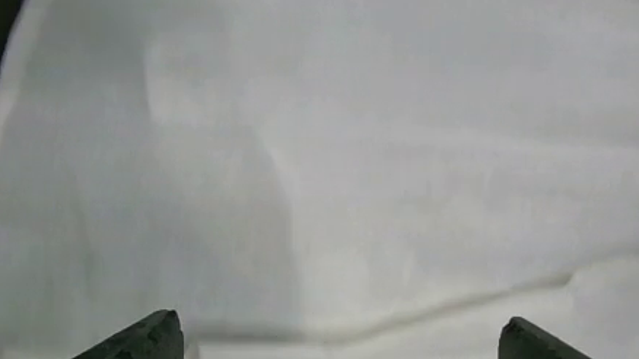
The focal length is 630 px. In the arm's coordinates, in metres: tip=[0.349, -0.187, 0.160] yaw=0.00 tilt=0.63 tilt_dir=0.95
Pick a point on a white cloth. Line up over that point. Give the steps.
White cloth: at (356, 140)
Where the gripper would land: (213, 176)
Offset right in the picture: about 0.066 m
Offset up in the picture: about 0.010 m
Picture right, in the arm's axes = (cos(yaw), sin(yaw)) = (cos(0.00), sin(0.00)) = (1.000, 0.000)
Picture up, in the arm's axes = (-sin(yaw), cos(yaw)) = (0.000, 1.000)
Move = offset right * picture right + offset up * picture up = 0.066 * (1.000, 0.000) + 0.010 * (0.000, 1.000) = (0.066, 0.010) m
Target = tip + move = (0.349, -0.187) + (0.066, 0.010) = (0.415, -0.177) m
Distance to move = sqrt(0.066^2 + 0.010^2) = 0.067 m
Lined up before moving (within 0.02 m)? 0.067 >= 0.02, so no
